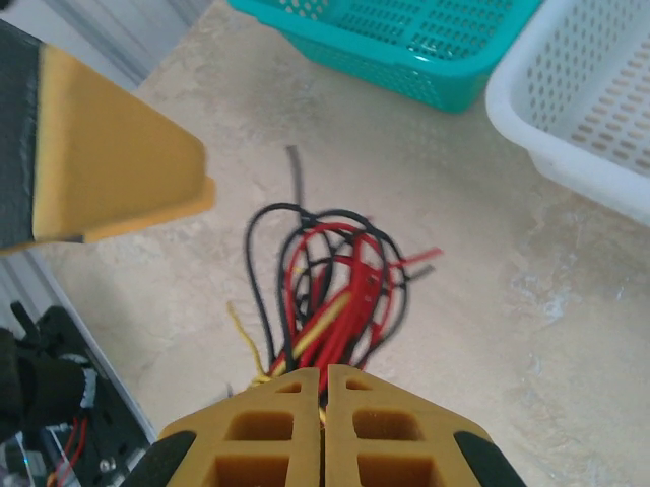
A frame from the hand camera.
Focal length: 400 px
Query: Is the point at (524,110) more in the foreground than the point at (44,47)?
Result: No
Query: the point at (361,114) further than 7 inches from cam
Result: Yes
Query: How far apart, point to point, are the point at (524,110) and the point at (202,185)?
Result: 9.5 inches
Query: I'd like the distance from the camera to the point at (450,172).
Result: 13.7 inches
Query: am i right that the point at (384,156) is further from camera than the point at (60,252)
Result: No
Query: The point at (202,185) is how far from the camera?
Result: 4.0 inches
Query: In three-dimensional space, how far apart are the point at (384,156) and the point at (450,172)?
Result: 2.5 inches
